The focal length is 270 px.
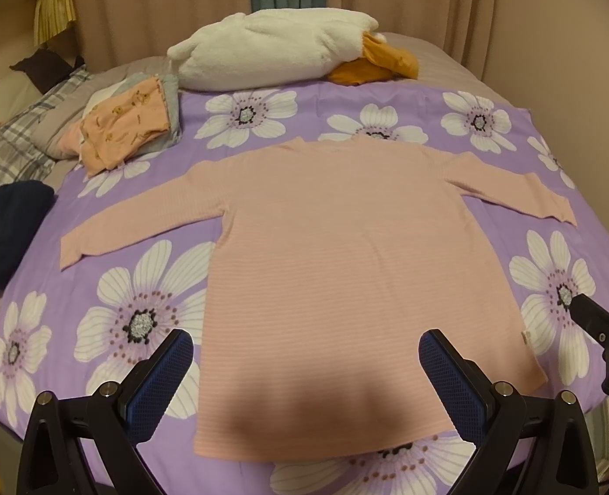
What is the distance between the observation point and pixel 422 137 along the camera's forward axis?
0.52m

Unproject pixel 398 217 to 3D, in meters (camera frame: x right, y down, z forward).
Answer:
(0.135, -0.044, 0.369)

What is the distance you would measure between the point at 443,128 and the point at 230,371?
2.136 feet

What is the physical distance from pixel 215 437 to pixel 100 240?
0.37 meters

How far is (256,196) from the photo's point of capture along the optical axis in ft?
1.34

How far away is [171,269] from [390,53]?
63.8cm

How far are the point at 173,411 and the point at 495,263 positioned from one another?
1.453 ft

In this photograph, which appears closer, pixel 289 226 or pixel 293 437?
pixel 293 437

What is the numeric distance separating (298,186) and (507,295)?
1.140 feet

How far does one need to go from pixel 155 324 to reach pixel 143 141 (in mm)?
442

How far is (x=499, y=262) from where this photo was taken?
0.32 m

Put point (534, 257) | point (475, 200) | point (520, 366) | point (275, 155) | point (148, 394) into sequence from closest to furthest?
point (148, 394)
point (520, 366)
point (534, 257)
point (475, 200)
point (275, 155)

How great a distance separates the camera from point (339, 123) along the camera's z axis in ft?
1.78

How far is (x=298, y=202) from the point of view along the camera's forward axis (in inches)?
15.54

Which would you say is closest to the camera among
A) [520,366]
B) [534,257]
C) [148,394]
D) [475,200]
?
[148,394]

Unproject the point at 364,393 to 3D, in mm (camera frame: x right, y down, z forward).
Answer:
(59, 142, 232)

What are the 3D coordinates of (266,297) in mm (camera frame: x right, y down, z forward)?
(-43, 57, 300)

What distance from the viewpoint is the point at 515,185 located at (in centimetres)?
41.6

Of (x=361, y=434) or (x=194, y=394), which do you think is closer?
(x=361, y=434)

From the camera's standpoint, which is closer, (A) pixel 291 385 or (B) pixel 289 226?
(A) pixel 291 385

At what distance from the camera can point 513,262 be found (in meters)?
0.32

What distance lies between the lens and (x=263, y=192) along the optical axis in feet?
1.35

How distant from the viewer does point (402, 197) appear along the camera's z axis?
0.39m
